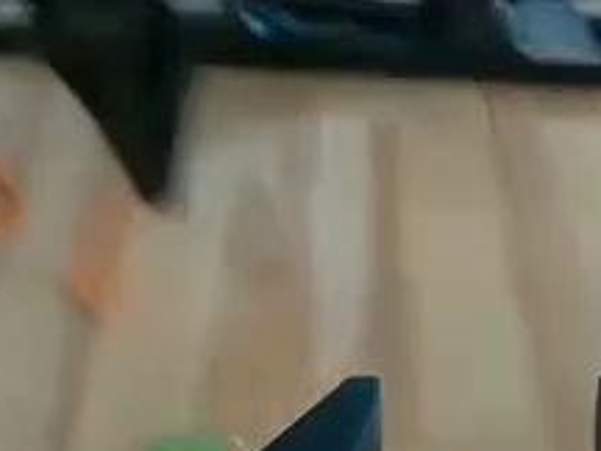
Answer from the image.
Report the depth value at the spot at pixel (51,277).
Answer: 16.2 inches.
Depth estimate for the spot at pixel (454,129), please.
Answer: 20.2 inches.
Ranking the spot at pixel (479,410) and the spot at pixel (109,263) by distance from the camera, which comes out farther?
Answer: The spot at pixel (109,263).
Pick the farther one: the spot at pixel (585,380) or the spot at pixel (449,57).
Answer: The spot at pixel (449,57).
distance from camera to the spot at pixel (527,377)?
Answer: 14.5 inches.
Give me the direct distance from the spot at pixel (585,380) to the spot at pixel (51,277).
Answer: 9.2 inches.
